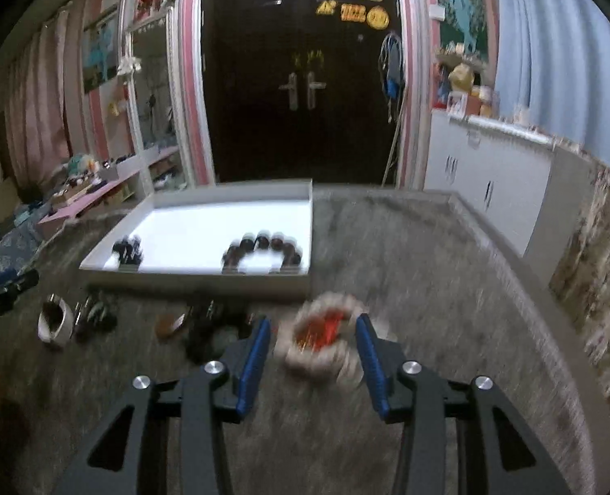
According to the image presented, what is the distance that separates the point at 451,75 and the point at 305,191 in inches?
55.82

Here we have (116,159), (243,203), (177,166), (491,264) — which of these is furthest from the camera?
(177,166)

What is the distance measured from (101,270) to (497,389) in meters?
0.380

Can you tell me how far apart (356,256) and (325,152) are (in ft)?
5.305

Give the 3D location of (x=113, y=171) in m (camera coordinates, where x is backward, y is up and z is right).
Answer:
(-1.219, 0.501, -1.237)

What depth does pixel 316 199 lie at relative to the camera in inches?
17.38

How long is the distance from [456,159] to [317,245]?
1.169 meters

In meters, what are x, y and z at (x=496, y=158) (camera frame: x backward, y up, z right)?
(-0.758, 0.373, 0.774)

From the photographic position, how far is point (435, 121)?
1.236 metres

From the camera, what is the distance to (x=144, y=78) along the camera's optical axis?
119.3cm

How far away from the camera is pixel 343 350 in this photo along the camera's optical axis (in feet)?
0.571

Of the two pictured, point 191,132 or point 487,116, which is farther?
point 191,132

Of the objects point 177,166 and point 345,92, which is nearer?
point 345,92

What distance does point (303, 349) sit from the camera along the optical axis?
17.8 cm

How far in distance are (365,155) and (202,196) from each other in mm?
1573

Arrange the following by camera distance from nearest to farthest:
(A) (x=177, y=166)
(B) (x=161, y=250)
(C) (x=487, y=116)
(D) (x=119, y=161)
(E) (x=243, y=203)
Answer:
(B) (x=161, y=250), (E) (x=243, y=203), (C) (x=487, y=116), (D) (x=119, y=161), (A) (x=177, y=166)

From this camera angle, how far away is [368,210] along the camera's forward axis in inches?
16.07

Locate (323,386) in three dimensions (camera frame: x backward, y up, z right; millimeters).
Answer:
(-170, -106, 14)

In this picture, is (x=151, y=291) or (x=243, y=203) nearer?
(x=151, y=291)

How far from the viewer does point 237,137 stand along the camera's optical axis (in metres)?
1.704

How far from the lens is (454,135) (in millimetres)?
1055

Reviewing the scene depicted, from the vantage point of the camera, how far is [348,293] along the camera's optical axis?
0.831 feet

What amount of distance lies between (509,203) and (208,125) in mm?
1929
